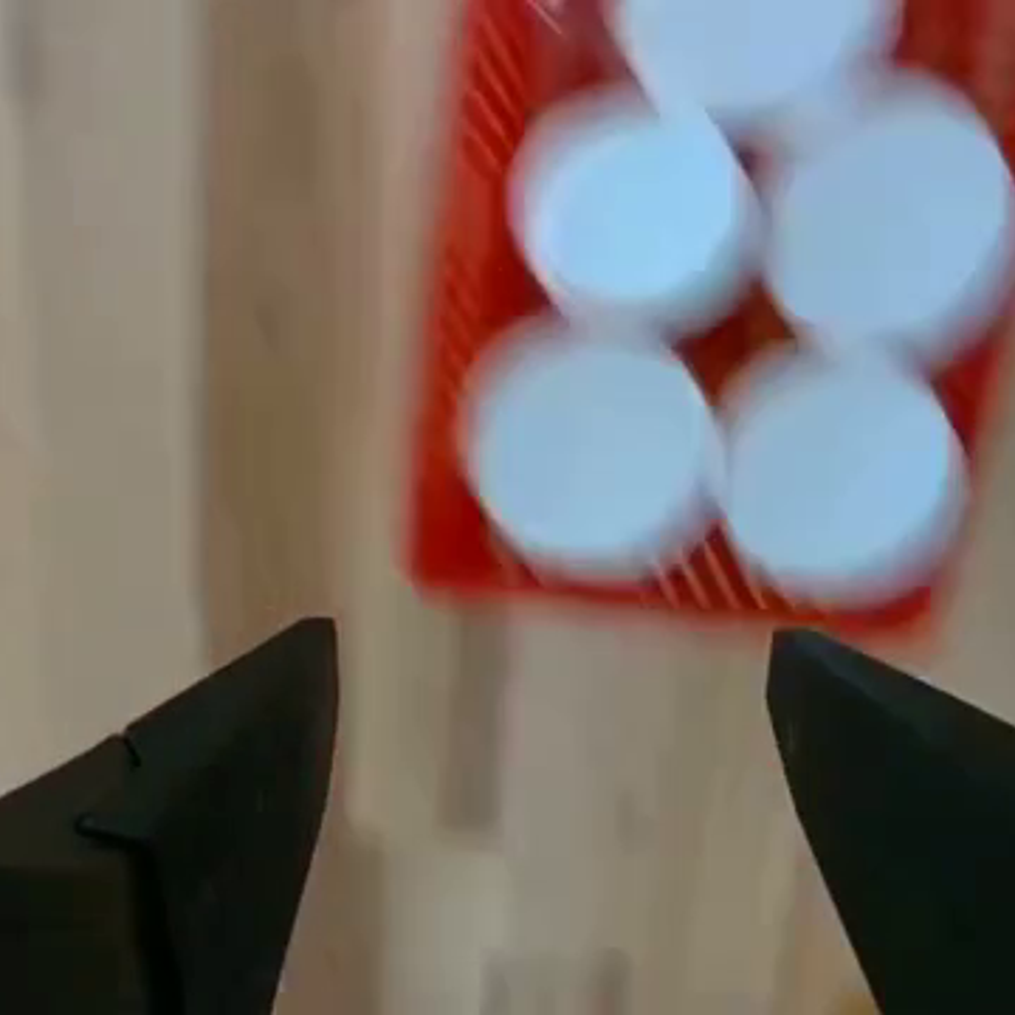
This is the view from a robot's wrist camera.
will need to grip the white cap at (x=847, y=489), how wide is it
Report lengths in cm. Roughly is fine. Answer in JSON.
Answer: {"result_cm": 4}
Guess how far the white cap at (x=847, y=489) is from the lens. Report lengths in cm. Roughly is fine. Answer in JSON.
Answer: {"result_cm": 17}
